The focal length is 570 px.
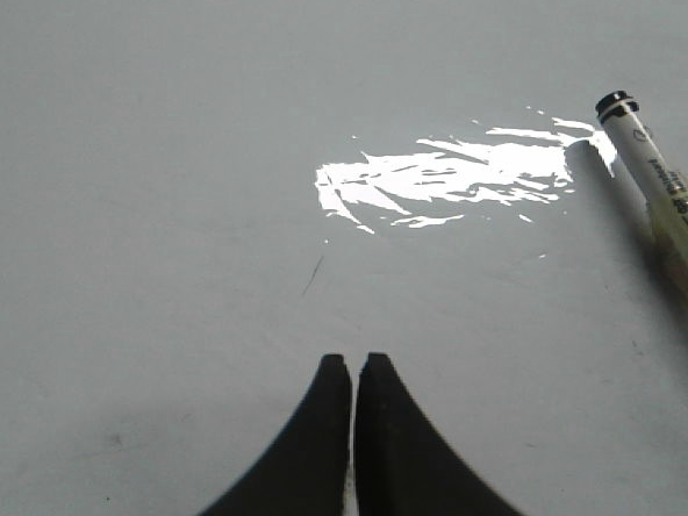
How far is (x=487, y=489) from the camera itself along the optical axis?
7.3 cm

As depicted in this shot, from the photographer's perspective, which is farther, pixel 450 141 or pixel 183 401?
pixel 450 141

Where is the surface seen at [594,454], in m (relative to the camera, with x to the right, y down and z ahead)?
(0.082, 0.064, 0.191)

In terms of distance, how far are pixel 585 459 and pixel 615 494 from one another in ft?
0.043

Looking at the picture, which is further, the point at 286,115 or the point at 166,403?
the point at 286,115

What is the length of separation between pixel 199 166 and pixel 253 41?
64 millimetres

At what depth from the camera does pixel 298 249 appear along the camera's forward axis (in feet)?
0.700

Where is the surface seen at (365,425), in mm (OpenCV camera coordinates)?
(3, 27, 93)

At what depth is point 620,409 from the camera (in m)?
0.196

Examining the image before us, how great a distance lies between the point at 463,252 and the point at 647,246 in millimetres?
71

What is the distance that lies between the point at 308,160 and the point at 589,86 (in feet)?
0.415

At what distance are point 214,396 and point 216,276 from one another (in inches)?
1.67

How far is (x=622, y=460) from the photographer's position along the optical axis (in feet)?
0.624

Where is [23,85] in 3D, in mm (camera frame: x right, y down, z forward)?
(-130, -70, 235)

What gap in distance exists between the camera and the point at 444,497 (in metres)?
0.069

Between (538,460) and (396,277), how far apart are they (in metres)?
0.076

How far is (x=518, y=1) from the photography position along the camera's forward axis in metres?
0.259

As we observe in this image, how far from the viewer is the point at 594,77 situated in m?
0.246

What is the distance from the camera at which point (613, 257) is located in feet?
0.712

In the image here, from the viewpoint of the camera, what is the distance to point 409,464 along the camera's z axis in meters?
0.077
